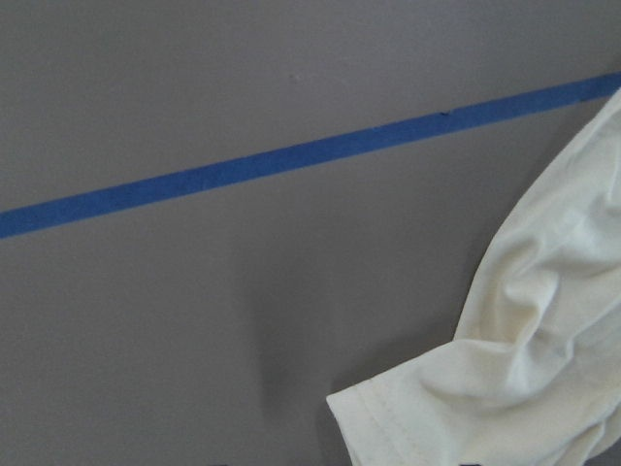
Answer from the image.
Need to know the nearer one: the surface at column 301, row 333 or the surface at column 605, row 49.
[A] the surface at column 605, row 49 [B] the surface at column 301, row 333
B
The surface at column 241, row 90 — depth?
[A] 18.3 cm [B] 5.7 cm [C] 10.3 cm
A
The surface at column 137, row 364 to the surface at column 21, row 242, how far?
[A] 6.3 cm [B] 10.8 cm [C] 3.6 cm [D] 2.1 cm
A
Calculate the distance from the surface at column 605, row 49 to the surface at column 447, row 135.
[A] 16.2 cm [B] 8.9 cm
B
